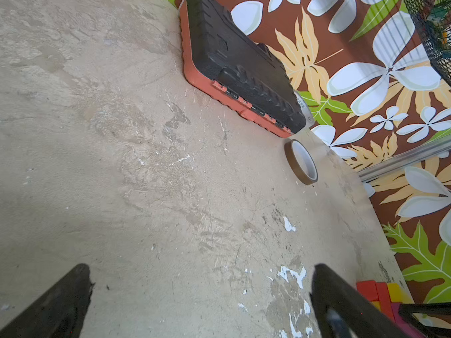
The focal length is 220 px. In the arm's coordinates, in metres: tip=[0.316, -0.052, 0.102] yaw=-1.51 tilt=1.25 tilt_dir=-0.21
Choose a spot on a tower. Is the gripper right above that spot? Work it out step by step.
Tower: pixel (374, 294)
Spot straight below the gripper: (111, 306)
Offset right in the picture: about 0.428 m
Offset up in the picture: about 0.042 m
Picture right, in the arm's axes = (cos(yaw), sin(yaw)) = (cos(-1.51), sin(-1.51)) = (0.061, -0.998)
Picture up, in the arm's axes = (-sin(yaw), cos(yaw)) = (0.998, 0.061)
Move = offset right * picture right + offset up * picture up = 0.428 * (0.061, -0.998) + 0.042 * (0.998, 0.061) = (0.068, -0.425) m
New position = tip + move = (0.316, -0.052) + (0.068, -0.425) = (0.384, -0.477) m
Length of the move = sqrt(0.068^2 + (-0.425)^2) = 0.430 m
Lined up (within 0.02 m)? 0.430 >= 0.02, so no
